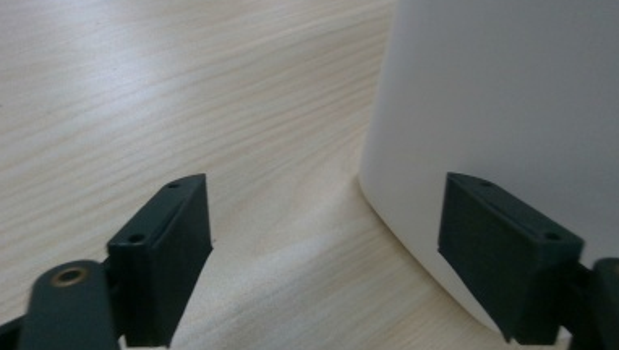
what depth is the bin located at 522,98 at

0.09 metres.

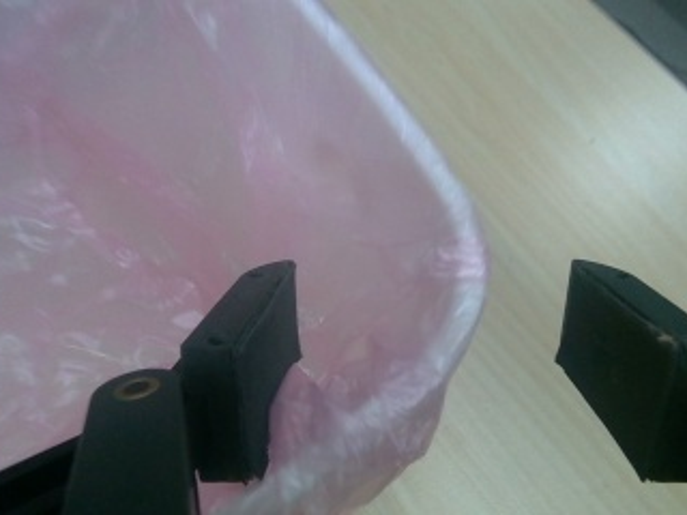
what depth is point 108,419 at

0.06 metres.

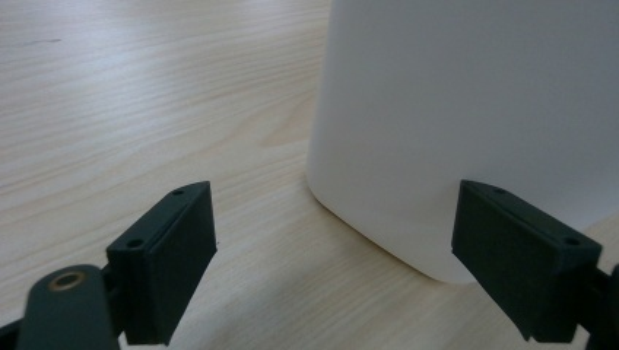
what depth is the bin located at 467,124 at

0.09 metres.

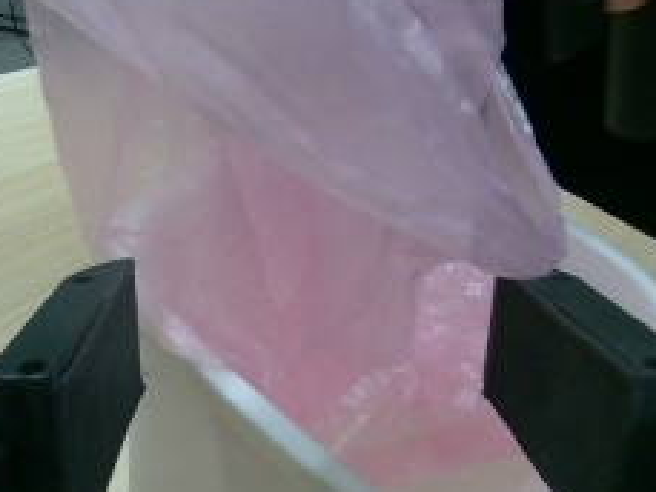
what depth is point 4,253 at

0.33 metres.

